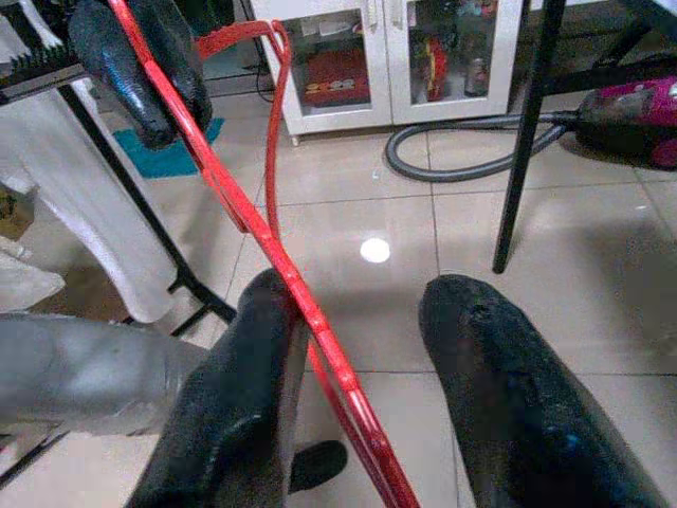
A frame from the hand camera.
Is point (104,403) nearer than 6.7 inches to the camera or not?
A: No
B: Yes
A
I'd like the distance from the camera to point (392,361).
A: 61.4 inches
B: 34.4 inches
B
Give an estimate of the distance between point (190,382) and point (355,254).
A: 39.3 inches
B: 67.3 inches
A
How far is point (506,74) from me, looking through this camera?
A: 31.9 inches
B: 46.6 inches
B
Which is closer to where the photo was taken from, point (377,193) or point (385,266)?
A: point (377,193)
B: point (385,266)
B
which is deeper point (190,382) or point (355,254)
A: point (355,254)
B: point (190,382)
A
